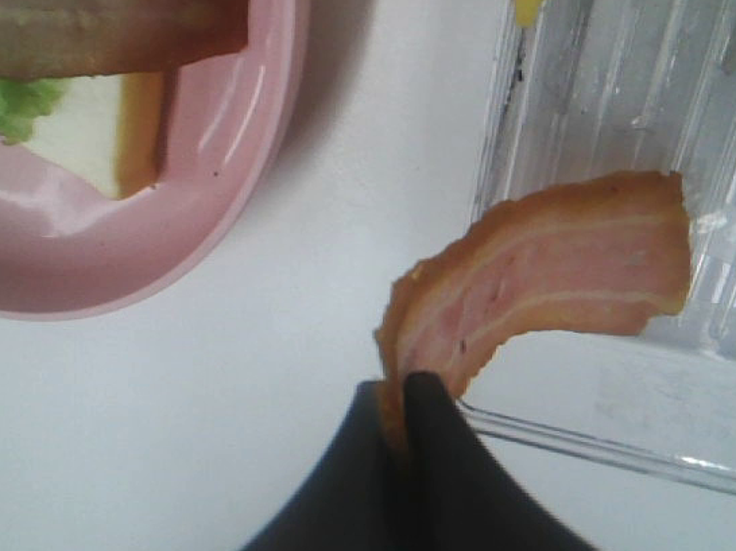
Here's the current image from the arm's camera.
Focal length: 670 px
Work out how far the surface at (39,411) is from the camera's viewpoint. 274 mm.
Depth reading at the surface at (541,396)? 217 mm.
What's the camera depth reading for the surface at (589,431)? 219 mm.
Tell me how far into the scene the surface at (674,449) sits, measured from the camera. 214 mm.
